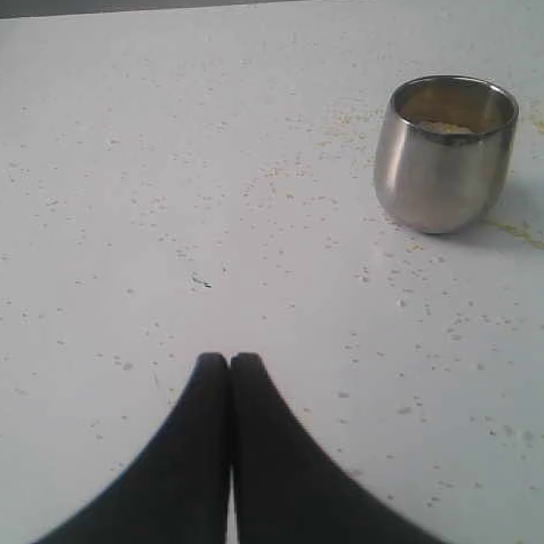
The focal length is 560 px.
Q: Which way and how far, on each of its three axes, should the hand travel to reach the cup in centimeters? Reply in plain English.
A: 11.7 centimeters to the right, 2.0 centimeters up and 19.7 centimeters forward, relative to the hand.
